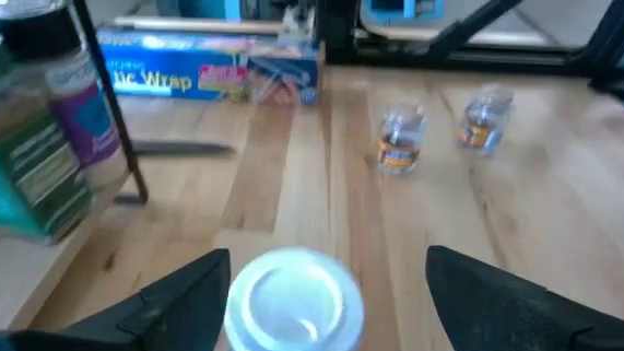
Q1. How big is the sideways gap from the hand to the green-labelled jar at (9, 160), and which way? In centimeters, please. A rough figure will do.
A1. Estimate: 15 centimeters left.

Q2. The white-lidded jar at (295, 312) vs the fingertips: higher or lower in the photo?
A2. In the photo, the white-lidded jar at (295, 312) appears lower than the fingertips.

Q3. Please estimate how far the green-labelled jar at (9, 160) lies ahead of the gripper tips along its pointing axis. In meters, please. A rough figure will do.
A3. 0.07 meters forward.

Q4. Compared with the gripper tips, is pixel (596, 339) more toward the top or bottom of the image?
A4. Pixel (596, 339) is closer to the bottom edge than the gripper tips.

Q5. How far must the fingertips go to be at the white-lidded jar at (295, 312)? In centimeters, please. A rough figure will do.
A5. Close to 2 centimeters.

